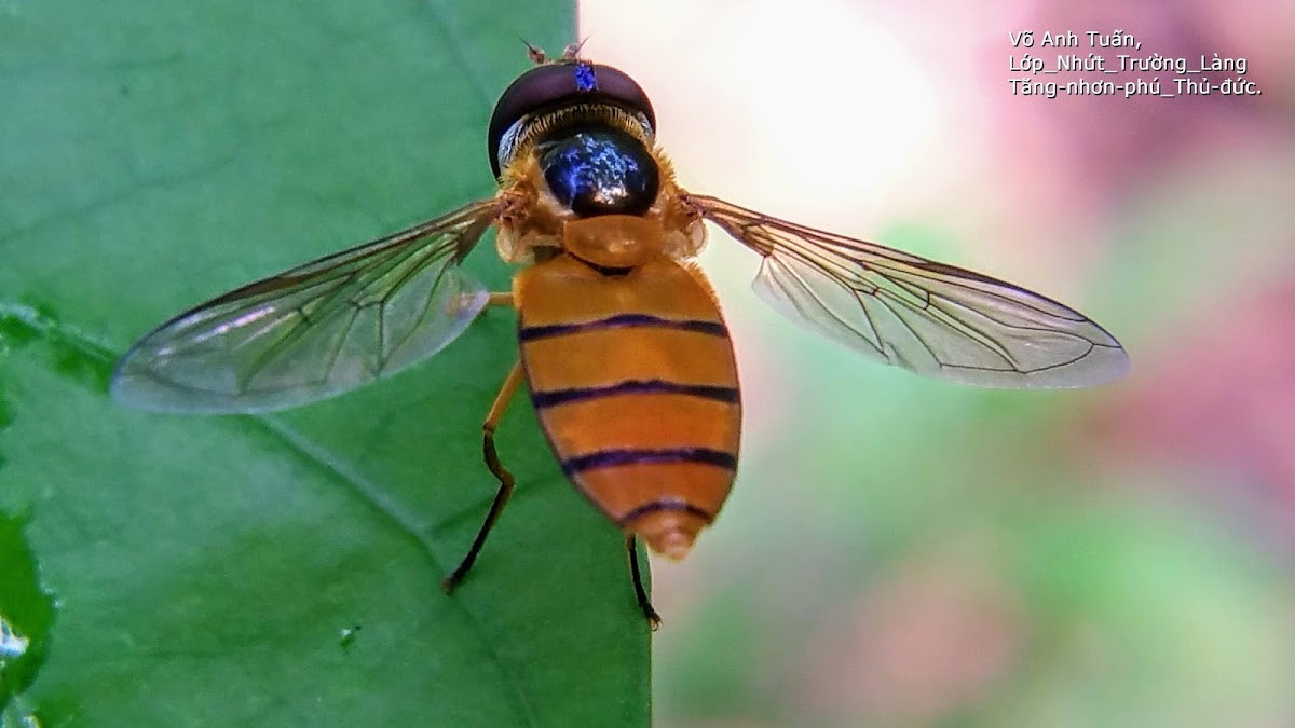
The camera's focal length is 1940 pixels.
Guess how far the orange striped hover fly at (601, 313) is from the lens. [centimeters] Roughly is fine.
3 cm, roughly.
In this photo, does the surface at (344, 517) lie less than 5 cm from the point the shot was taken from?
yep
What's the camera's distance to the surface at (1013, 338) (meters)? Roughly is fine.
0.04 m.
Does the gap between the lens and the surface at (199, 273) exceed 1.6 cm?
yep
